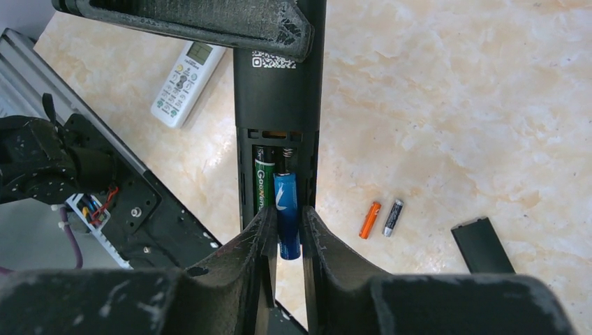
### Relative to where the hand is now, is the orange-red battery seen at (369, 220) left or right?
right

### Compared with the jaws, is the green battery seen at (262, 183) on the left or the right?
left

### am i left of the dark battery seen at (393, 217)
yes

### Which way is the black battery cover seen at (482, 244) from the gripper, left or right?
right

### What forward distance along the approach axis separates the fingertips from the black battery cover?
2.4 inches

### How far in the gripper's pointing direction does the dark battery seen at (393, 217) lie beyond the fingertips?
3.7 inches

### Q: how far are the fingertips from the blue battery seen at (285, 210)?
0.4 inches

